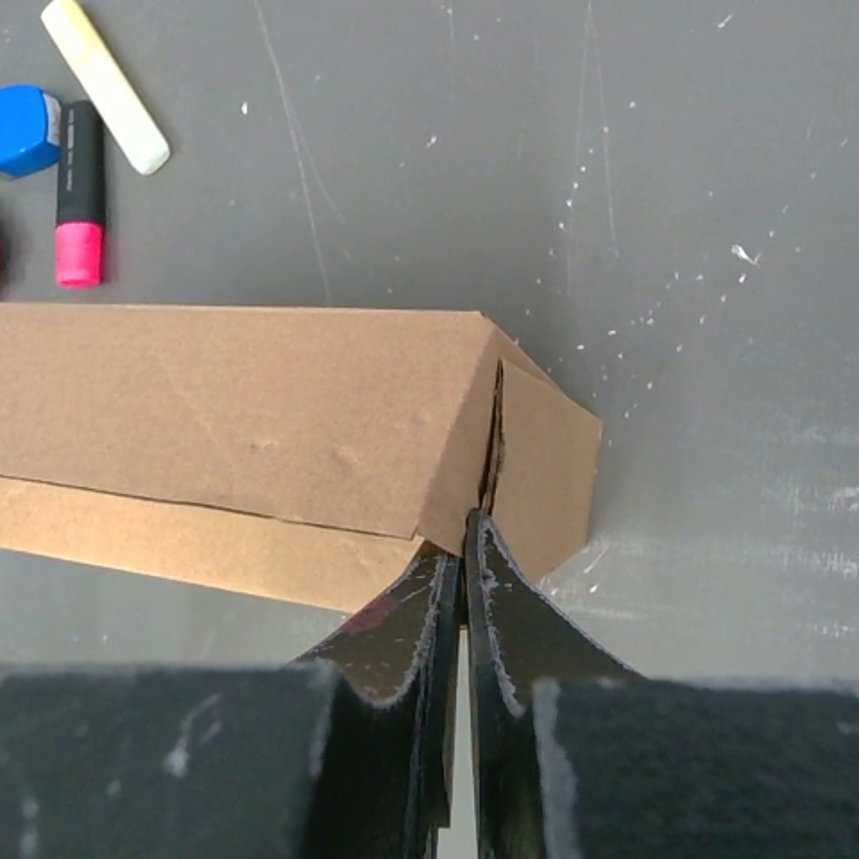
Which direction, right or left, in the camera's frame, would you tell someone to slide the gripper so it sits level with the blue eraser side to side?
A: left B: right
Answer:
A
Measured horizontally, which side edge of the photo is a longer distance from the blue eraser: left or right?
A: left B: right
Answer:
B
